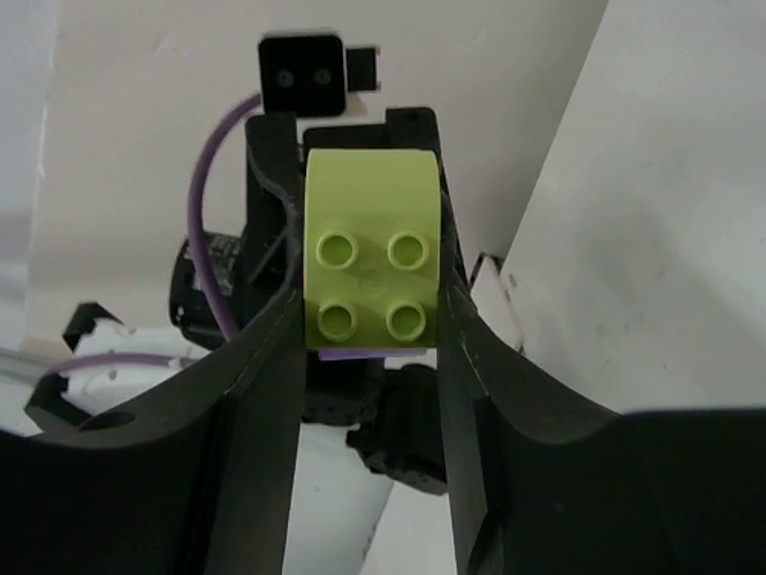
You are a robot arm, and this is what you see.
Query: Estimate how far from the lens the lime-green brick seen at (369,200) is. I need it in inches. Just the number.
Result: 5.3
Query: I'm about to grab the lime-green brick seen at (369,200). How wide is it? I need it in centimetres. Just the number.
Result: 3.0
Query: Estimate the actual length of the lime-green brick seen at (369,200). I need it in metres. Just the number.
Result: 0.045
